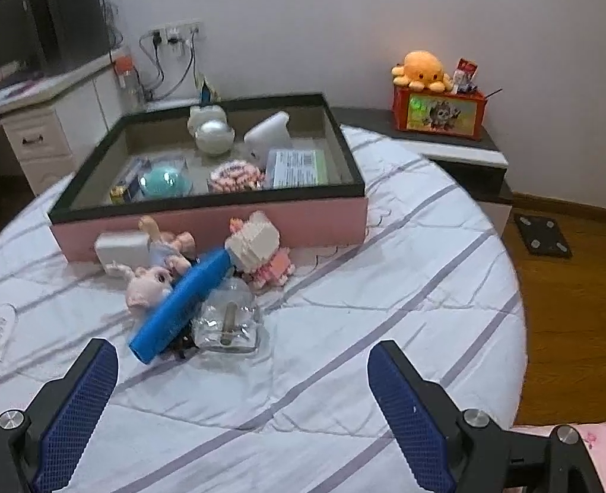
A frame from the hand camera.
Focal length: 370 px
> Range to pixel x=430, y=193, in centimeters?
36.6cm.
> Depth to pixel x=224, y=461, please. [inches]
6.9in.
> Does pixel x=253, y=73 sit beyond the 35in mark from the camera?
Yes.
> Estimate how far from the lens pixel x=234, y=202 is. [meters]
0.279m.
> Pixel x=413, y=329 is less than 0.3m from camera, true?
Yes.
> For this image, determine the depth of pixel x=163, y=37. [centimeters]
123.2cm.
